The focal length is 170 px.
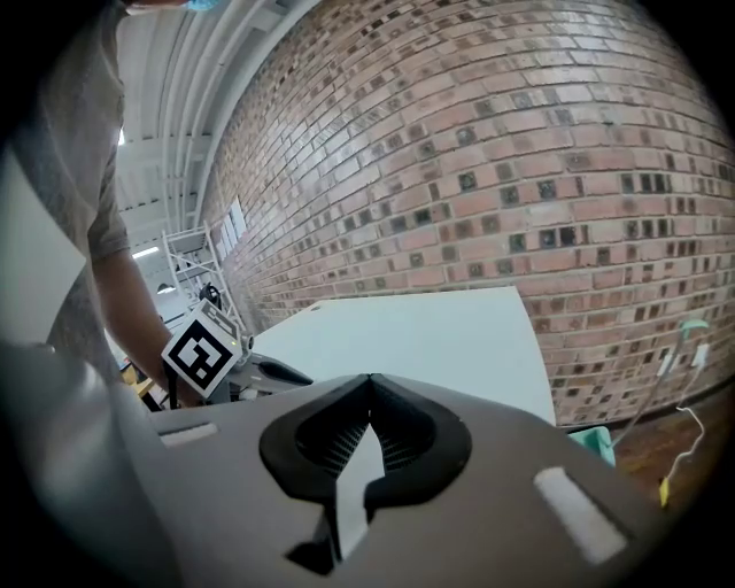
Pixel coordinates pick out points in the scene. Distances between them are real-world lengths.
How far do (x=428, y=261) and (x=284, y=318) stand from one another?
1125 millimetres

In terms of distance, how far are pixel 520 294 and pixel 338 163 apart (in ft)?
2.35

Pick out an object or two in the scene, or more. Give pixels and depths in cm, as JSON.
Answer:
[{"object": "table", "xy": [424, 332], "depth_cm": 33.1}]

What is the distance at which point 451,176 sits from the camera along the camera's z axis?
38.0 centimetres

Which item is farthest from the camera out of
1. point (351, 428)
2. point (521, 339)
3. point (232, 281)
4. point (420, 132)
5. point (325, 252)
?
point (232, 281)

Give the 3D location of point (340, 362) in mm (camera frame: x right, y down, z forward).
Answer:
(-57, 140, 320)

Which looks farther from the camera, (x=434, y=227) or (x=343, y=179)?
(x=343, y=179)

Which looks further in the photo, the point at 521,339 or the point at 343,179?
the point at 343,179

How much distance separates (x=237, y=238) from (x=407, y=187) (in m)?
1.50

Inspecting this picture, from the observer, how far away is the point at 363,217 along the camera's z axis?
56.7 cm

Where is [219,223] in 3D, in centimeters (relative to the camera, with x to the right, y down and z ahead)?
(-161.5, -72.4, 145.7)

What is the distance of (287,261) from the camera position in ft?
3.00

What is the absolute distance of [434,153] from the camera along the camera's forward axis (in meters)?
0.38

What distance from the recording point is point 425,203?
0.45m

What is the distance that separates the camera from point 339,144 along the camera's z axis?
1.649 ft

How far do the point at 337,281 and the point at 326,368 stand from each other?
481mm

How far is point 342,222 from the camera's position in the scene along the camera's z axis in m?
0.62

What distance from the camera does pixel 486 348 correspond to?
228mm
